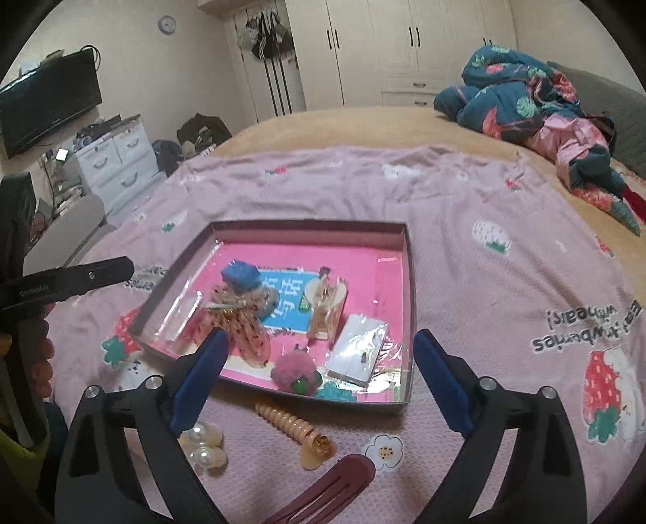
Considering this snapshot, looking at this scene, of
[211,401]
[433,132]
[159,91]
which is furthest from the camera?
[159,91]

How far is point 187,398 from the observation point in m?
0.07

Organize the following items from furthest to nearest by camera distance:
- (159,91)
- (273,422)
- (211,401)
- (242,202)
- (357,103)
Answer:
(357,103) → (159,91) → (242,202) → (211,401) → (273,422)

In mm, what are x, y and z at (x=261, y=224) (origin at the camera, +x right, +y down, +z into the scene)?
(-87, -60, 359)

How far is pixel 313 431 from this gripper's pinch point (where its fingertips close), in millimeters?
97

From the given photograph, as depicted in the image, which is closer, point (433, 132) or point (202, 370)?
point (202, 370)

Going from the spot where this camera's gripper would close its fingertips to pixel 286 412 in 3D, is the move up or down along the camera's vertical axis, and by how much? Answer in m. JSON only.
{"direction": "down", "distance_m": 0.086}

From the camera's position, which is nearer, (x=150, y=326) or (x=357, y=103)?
(x=150, y=326)

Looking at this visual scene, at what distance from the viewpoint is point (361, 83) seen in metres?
1.96

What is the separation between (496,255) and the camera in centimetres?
26.5

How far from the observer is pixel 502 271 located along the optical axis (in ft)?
0.81

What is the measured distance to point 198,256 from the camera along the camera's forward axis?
13.79 inches

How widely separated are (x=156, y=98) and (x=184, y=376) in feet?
8.04

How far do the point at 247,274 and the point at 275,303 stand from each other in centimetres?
5.0

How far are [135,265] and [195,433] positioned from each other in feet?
1.19

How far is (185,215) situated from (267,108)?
3.09 meters

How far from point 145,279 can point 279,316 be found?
262 mm

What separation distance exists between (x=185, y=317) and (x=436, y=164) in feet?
1.85

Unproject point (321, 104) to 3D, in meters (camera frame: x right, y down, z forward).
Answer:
(0.011, -1.680, 2.193)

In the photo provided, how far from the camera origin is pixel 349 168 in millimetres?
505

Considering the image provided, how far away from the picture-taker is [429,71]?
169.5cm

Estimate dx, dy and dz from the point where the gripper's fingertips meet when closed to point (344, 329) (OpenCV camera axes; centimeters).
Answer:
(2.2, 2.5, 10.1)

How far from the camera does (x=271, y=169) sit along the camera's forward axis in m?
0.58

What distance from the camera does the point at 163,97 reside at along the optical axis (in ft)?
4.94

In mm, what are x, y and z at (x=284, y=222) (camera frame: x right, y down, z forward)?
(-52, -61, 349)

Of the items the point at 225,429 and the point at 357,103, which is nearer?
the point at 225,429

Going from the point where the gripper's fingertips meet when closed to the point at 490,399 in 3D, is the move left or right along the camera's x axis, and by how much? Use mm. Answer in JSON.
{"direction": "right", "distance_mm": 54}
